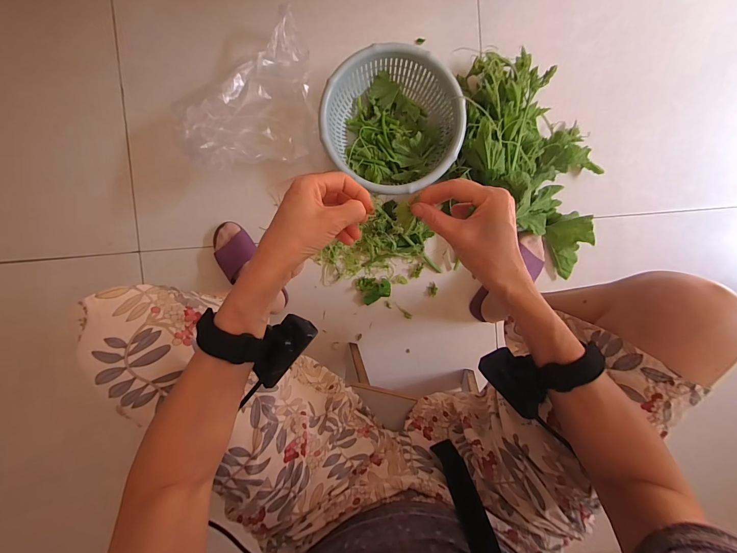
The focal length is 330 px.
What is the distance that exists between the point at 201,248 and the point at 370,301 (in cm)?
41.0

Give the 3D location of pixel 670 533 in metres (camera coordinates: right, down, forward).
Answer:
(0.211, 0.180, 0.232)

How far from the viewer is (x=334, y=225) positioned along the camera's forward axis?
0.29 meters

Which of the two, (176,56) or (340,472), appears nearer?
(340,472)

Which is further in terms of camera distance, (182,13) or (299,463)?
(182,13)

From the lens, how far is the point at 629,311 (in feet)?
1.15

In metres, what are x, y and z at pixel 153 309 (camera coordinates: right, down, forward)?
(-0.204, 0.031, 0.314)

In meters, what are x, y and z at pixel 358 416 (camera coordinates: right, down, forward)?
(-0.015, 0.211, 0.503)

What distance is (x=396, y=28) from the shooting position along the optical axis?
77.0 centimetres

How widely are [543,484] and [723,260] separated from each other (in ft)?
2.76

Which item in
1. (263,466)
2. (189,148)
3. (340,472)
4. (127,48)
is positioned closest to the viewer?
(263,466)

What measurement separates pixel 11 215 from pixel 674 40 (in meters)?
2.01

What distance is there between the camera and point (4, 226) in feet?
3.58

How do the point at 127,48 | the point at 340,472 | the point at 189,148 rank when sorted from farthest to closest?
the point at 127,48, the point at 189,148, the point at 340,472

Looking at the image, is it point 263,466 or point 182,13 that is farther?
point 182,13

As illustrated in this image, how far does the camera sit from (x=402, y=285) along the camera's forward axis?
30.52 inches

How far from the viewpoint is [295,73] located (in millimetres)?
693

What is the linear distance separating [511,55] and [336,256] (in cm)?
60.8

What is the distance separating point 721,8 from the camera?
783mm

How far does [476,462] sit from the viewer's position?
42.2cm

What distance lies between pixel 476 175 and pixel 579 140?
28.5 centimetres

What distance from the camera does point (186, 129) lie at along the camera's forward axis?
2.109 feet

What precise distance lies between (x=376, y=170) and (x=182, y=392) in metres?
0.56
